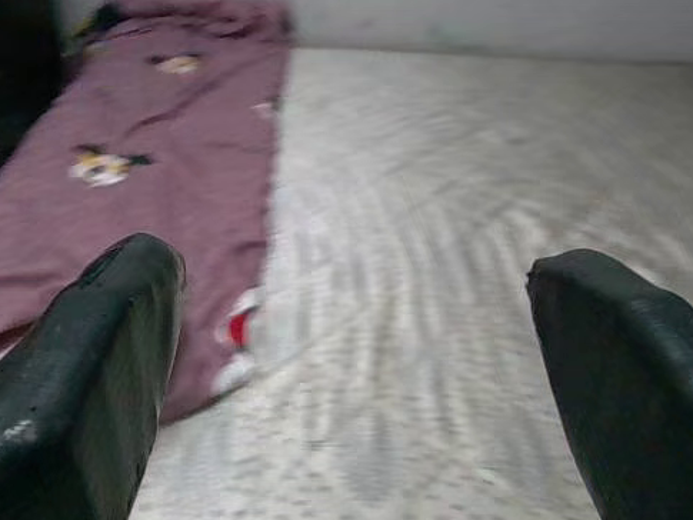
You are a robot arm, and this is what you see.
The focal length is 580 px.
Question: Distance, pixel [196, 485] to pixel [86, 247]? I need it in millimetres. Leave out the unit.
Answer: 356

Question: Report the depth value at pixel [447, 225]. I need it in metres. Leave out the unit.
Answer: 0.865

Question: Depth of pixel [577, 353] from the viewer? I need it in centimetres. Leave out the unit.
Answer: 8.8

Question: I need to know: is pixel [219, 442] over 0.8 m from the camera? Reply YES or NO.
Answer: NO

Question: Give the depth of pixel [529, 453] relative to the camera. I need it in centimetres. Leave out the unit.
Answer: 55.8

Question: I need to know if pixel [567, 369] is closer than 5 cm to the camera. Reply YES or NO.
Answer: NO

